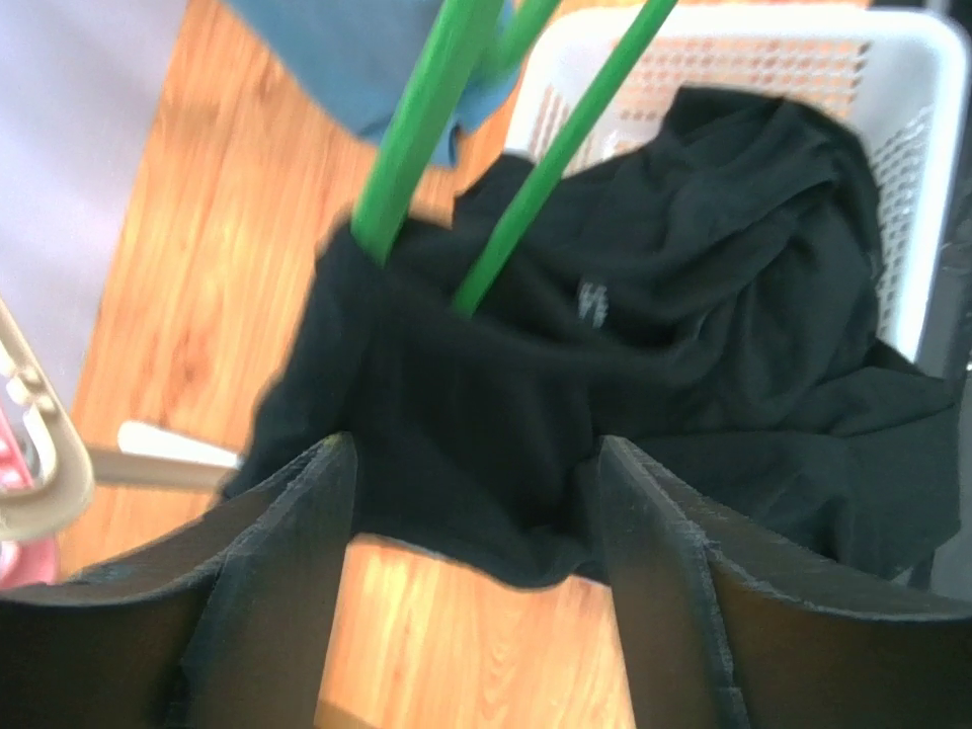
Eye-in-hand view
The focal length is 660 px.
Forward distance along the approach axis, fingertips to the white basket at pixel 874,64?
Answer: 33.2 cm.
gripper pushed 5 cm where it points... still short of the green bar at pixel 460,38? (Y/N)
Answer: N.
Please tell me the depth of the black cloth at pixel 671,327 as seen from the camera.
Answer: 32.6 cm.
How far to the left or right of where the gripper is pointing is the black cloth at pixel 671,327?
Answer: 9.4 cm to the right.
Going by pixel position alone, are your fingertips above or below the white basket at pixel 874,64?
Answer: Below.
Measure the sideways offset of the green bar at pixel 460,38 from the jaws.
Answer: 0.3 cm to the left.
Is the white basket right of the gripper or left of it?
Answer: Right.
